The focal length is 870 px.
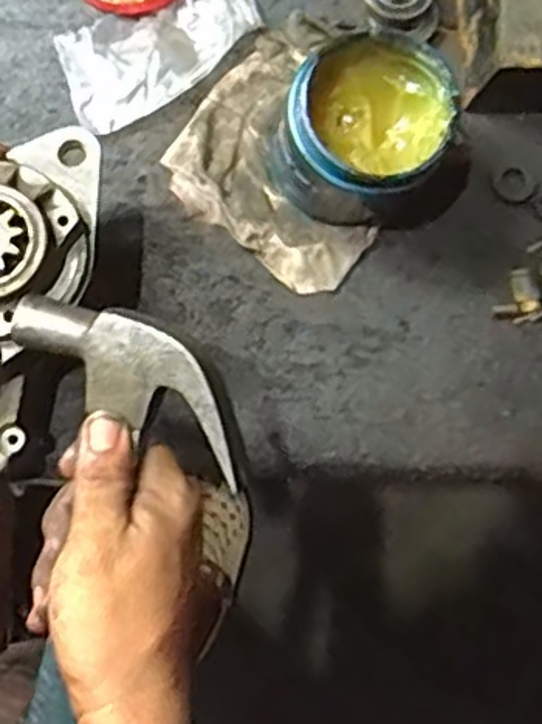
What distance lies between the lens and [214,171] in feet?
1.79

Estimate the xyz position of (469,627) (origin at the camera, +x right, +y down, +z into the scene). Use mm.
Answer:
(290, 384, 1417)

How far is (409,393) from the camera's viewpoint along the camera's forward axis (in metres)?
0.56

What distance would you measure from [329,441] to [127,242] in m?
0.17

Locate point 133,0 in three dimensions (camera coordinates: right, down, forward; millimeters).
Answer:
(-89, -237, 537)

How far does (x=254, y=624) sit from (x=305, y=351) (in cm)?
90.0

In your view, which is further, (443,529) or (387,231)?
(443,529)

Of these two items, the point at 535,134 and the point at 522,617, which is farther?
the point at 522,617

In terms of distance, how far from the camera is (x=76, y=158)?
467mm

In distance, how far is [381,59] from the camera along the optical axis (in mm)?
480

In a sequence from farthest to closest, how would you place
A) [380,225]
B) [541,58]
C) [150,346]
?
[380,225] > [541,58] > [150,346]

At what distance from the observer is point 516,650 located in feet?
4.62

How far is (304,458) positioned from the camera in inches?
21.57

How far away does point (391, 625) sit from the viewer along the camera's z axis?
1411 mm

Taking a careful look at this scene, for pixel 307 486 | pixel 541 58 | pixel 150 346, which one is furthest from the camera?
pixel 307 486

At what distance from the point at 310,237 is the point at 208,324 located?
8.5cm

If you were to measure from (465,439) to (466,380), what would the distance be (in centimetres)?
3.5

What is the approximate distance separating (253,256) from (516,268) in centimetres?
16.4

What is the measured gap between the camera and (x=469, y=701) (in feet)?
4.61

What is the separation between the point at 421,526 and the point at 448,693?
233 mm

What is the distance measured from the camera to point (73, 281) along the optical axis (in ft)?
1.48

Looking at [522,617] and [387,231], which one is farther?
[522,617]

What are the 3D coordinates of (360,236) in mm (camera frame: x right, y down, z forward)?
(56, -81, 555)
